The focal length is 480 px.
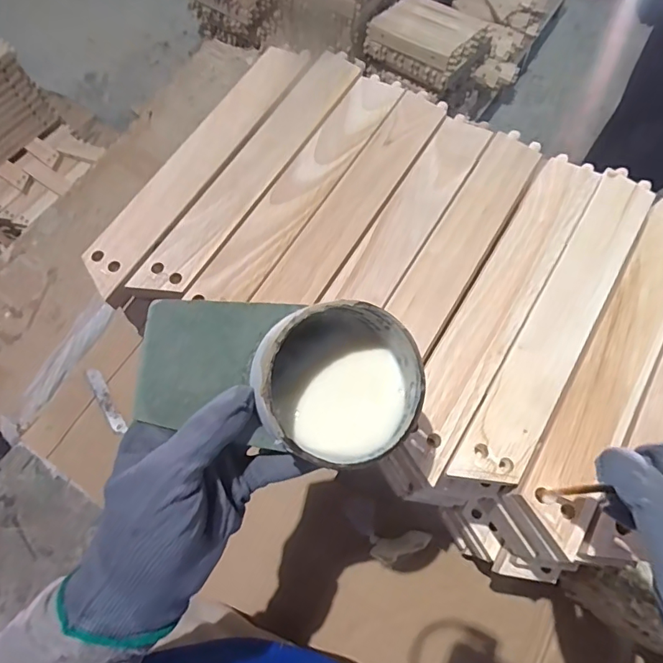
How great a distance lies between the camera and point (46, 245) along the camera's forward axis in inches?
28.20

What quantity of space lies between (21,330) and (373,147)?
0.559 m

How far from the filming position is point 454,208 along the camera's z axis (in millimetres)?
396

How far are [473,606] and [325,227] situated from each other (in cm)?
42.4

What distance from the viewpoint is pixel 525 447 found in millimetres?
323

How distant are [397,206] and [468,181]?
65 millimetres

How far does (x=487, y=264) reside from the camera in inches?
14.72

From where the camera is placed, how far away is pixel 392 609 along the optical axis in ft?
1.666

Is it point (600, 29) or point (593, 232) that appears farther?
point (600, 29)

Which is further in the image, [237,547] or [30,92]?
[30,92]

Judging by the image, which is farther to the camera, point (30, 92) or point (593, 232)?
point (30, 92)

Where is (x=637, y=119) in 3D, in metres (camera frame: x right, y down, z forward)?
(0.556, -0.385, 0.872)

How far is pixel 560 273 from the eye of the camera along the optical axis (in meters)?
0.370

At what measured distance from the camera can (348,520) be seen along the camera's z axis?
21.15 inches

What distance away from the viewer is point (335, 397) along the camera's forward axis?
26.1 centimetres

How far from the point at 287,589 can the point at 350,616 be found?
7.2 centimetres

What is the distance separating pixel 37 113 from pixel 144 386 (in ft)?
4.894

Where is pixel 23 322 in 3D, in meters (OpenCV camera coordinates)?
(-0.434, -0.013, 0.676)

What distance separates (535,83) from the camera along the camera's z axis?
189.8 centimetres

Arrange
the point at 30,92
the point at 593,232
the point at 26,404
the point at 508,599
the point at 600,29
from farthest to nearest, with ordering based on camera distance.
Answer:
the point at 600,29 > the point at 30,92 > the point at 26,404 > the point at 508,599 > the point at 593,232

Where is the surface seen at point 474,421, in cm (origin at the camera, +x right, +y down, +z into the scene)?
(9.8, 6.2, 32.9)

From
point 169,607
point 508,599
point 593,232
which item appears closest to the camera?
point 169,607

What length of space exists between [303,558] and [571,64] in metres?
2.260
